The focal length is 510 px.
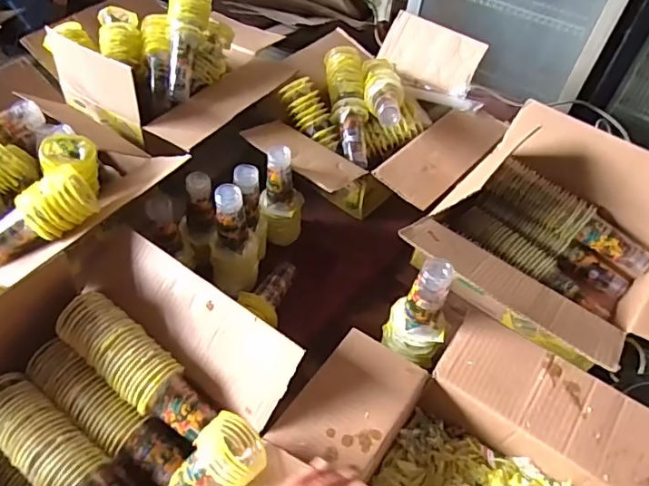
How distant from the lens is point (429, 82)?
112.5cm

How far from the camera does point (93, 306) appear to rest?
0.63 metres

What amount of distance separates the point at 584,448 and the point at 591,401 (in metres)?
0.06

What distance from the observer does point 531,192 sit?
925 mm

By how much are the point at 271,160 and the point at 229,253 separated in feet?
0.56

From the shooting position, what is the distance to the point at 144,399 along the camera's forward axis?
0.60m

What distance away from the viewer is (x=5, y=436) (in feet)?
1.89

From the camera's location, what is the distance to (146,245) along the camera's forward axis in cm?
69.7

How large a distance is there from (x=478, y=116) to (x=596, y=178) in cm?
27.0

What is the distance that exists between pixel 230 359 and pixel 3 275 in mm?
347

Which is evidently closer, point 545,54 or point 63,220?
point 63,220

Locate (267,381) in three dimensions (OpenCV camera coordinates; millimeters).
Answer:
(-71, 170, 620)

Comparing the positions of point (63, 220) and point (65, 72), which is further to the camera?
point (65, 72)

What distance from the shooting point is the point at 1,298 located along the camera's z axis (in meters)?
0.58

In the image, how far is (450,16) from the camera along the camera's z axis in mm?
1421

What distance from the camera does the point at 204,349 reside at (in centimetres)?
64.8

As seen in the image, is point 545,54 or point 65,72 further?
point 545,54

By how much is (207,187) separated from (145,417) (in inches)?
14.33

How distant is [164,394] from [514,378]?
44.5 cm

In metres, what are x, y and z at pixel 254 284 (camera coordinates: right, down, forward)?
(-0.124, 0.073, 0.885)

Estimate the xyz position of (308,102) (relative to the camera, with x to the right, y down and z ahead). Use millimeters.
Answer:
(-33, -277, 998)

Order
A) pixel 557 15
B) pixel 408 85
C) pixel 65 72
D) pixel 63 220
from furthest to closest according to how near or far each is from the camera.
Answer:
pixel 557 15, pixel 408 85, pixel 65 72, pixel 63 220

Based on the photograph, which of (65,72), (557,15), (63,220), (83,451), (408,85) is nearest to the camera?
(83,451)
